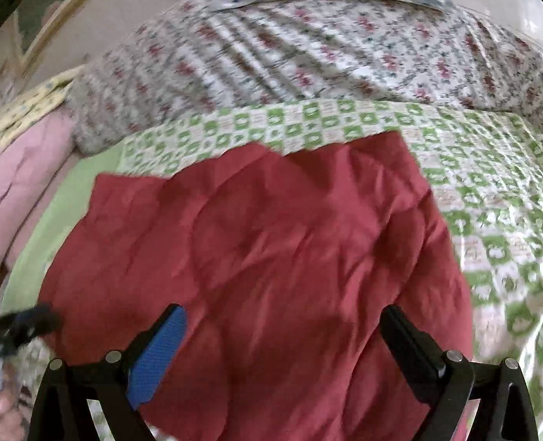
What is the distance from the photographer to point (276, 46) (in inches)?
16.81

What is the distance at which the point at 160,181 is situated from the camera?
290 mm

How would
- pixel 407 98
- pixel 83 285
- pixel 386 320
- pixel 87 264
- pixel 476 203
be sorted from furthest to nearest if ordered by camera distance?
pixel 407 98
pixel 476 203
pixel 87 264
pixel 83 285
pixel 386 320

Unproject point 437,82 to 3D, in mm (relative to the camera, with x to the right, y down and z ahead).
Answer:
(390, -344, 398)

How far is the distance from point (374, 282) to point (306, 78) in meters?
0.493

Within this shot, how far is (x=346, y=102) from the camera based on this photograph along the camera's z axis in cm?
46.2

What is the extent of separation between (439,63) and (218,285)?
25.61 inches

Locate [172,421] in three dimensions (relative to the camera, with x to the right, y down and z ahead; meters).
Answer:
(-0.063, 0.121, 0.097)

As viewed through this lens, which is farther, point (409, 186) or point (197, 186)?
point (197, 186)

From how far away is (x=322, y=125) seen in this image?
459 millimetres

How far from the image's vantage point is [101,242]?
226 millimetres

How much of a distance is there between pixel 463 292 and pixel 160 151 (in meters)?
0.667

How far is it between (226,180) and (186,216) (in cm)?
5.1

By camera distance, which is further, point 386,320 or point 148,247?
point 148,247

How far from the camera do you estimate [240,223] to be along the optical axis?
18.0 cm

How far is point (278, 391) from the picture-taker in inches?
3.96

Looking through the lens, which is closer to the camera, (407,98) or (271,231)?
(271,231)

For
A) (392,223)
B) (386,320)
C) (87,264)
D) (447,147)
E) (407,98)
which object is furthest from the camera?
(407,98)

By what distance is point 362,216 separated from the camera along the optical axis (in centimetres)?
15.9

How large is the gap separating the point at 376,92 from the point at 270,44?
0.261 metres

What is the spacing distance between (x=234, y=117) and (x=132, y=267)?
44.3 cm

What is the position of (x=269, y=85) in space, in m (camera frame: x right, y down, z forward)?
(-0.006, -0.313, 0.490)

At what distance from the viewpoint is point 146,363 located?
6.6 centimetres
